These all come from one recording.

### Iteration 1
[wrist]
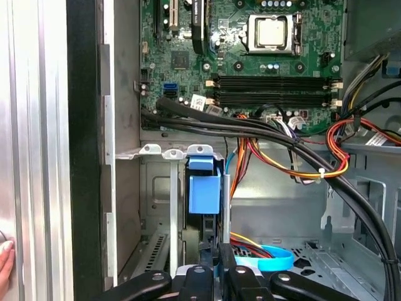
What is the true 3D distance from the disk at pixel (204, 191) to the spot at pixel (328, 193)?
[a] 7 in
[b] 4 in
a
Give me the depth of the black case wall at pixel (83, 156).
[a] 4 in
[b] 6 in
b
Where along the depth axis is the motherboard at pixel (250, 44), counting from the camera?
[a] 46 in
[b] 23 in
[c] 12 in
c

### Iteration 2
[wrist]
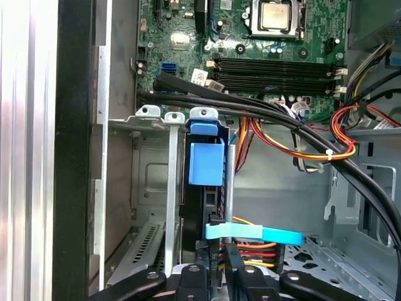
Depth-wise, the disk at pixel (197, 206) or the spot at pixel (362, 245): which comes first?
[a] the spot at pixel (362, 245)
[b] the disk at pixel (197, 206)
b
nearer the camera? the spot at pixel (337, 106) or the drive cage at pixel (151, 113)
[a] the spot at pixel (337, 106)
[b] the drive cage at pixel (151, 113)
b
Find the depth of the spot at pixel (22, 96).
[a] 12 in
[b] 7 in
a
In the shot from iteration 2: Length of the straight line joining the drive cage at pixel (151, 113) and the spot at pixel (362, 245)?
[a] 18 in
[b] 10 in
b
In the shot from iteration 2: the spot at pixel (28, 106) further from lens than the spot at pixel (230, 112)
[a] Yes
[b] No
a
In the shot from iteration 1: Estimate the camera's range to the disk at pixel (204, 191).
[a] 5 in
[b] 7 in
b
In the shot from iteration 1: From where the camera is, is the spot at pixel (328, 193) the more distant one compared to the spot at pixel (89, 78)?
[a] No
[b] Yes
b
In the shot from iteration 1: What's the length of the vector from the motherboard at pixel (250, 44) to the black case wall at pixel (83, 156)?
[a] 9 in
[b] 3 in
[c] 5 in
a
